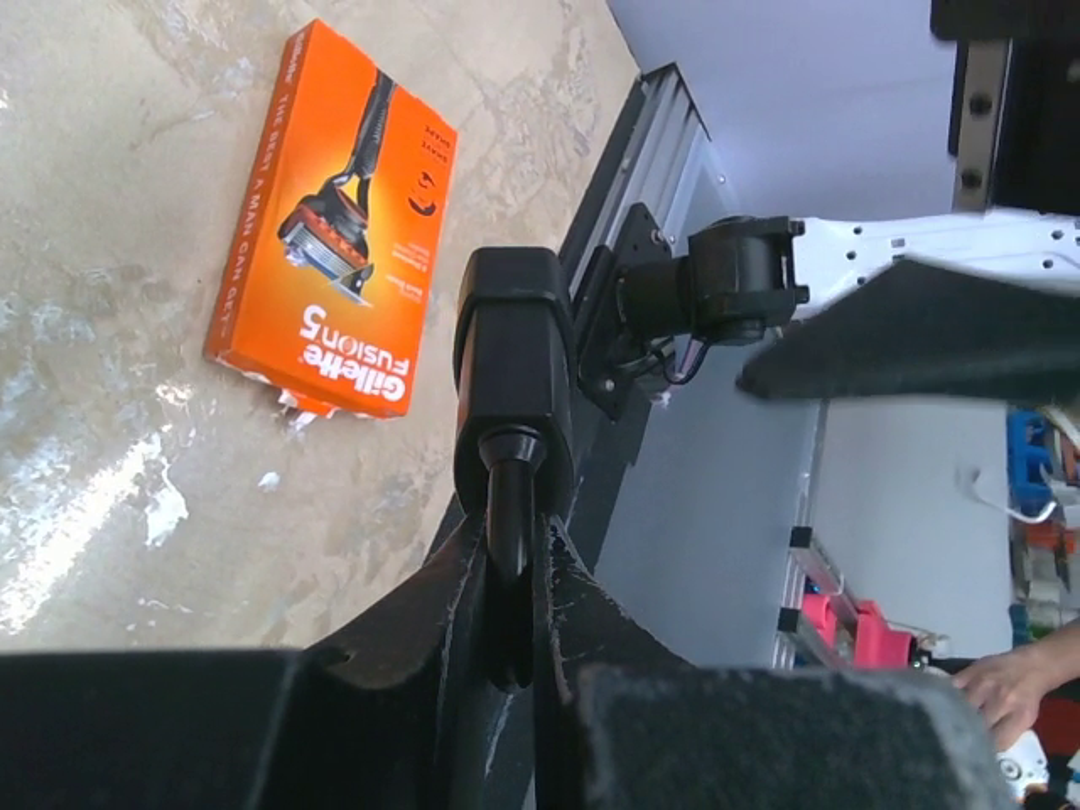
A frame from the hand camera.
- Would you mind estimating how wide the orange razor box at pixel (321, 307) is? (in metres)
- 0.102 metres
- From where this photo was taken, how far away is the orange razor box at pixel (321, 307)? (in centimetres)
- 31.0 centimetres
